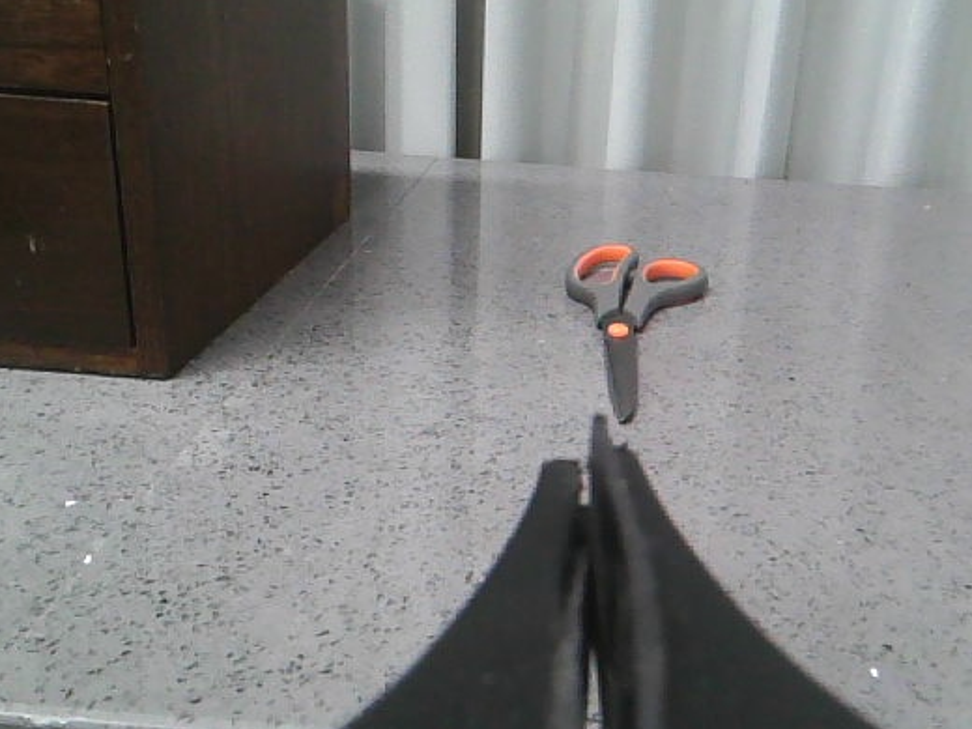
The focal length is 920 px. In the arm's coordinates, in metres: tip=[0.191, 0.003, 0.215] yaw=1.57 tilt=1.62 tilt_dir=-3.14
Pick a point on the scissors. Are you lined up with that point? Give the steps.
Scissors: at (625, 309)
Where the gripper would land if lowered straight down: below the image
Error right in the image: about 0.020 m
Error up in the image: about 0.337 m
Image right, in the arm's axes = (cos(yaw), sin(yaw)) = (cos(1.57), sin(1.57)) = (0.001, 1.000)
Image up, in the arm's axes = (-sin(yaw), cos(yaw)) = (-1.000, 0.001)
Move = error right * image right + error up * image up = 0.020 * (0.001, 1.000) + 0.337 * (-1.000, 0.001) = (-0.337, 0.020) m
Target = tip + move = (0.191, 0.003) + (-0.337, 0.020) = (-0.146, 0.023) m
Distance to move = sqrt((-0.337)^2 + 0.020^2) = 0.338 m
Lined up (within 0.02 m)? 0.338 >= 0.02, so no
